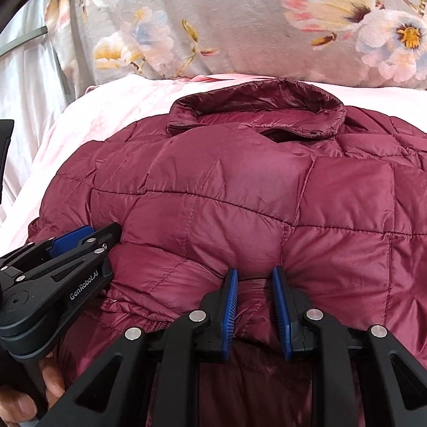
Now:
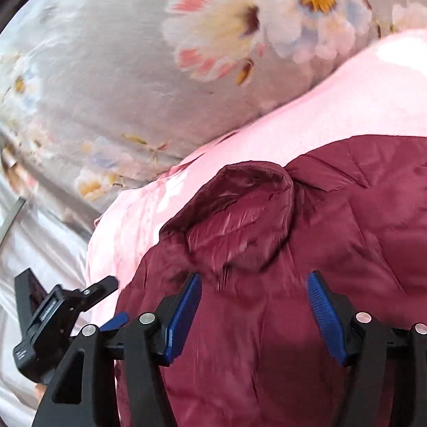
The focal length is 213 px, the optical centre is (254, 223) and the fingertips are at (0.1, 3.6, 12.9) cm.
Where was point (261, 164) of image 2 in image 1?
[322, 90]
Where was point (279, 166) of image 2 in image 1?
[338, 98]
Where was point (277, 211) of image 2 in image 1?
[328, 119]
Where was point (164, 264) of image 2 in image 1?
[163, 129]
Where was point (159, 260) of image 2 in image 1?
[157, 126]
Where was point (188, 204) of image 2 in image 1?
[229, 88]
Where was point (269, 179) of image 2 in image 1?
[320, 104]
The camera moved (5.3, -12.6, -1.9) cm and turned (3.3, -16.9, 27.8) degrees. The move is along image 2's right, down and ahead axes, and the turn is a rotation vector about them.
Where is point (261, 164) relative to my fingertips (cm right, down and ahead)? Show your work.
Same point in image 1: (322, 90)
Lens distortion: too large to triangulate
Depth ≈ 22.7 cm
Right of the camera ≈ 0.9 cm
Down from the camera ≈ -6.5 cm
Offset = (right, down, depth) - fingertips = (0.9, -6.5, 22.7) - (0.1, 3.6, 12.9) = (0.8, -10.1, 9.8) cm
Would closing now pinch that exact spot? no
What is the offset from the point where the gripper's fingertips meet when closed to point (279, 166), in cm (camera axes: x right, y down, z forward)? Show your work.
Same point in image 1: (338, 98)
Lens distortion: too large to triangulate
Depth ≈ 21.5 cm
Right of the camera ≈ 2.6 cm
Down from the camera ≈ -5.9 cm
Offset = (right, down, depth) - fingertips = (2.6, -5.9, 21.5) - (0.1, 3.6, 12.9) = (2.5, -9.5, 8.6) cm
Would closing now pinch that exact spot? no
